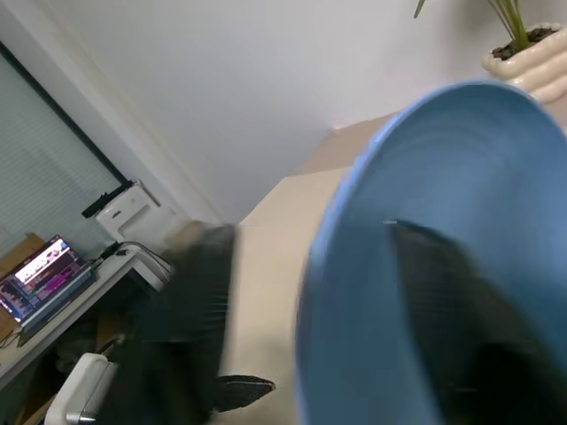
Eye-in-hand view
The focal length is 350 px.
- Depth reading at the point at (x=521, y=82) (millimeters)? No need to be exact. Just the number.
= 446
- Please compute the straight-line distance between the point at (x=304, y=328) and the point at (x=82, y=369). [millimeters] No need to be exact. Just the number.
= 193
- The point at (x=66, y=320) nearer to the lens than the point at (x=304, y=328)?
= no
